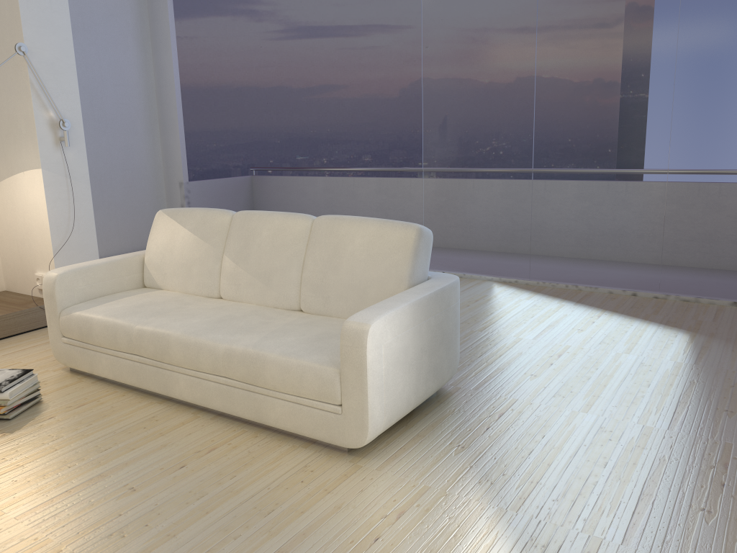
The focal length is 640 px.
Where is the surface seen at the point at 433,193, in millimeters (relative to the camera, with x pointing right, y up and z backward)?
(576, 735, -5642)

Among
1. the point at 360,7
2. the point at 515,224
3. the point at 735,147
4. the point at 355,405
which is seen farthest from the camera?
the point at 360,7

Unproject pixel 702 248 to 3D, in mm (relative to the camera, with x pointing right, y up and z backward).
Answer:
(2386, 203, -4566)

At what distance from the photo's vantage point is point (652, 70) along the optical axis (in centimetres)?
452

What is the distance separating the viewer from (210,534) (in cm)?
207

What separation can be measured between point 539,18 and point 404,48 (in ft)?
19.8

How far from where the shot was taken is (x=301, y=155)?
10.7 metres

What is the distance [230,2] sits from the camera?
10.1 m

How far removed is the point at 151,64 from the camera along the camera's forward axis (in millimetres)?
7187

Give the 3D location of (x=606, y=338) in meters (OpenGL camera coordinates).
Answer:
(1.45, -0.38, -3.89)

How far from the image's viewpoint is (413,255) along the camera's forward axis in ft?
9.67

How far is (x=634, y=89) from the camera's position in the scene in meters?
4.60

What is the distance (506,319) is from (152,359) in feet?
7.67

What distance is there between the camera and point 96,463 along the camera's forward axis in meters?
2.55

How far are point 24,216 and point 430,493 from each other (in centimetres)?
371

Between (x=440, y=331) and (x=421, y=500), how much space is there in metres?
0.88

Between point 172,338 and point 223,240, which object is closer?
point 172,338

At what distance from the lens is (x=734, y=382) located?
3.17 meters

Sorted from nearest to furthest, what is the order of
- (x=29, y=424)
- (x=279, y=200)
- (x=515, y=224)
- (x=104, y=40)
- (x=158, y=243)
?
(x=29, y=424)
(x=158, y=243)
(x=515, y=224)
(x=104, y=40)
(x=279, y=200)

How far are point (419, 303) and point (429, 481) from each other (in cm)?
73

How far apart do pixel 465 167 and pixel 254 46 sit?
6187mm

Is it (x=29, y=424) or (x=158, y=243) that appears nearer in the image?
(x=29, y=424)

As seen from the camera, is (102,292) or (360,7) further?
(360,7)
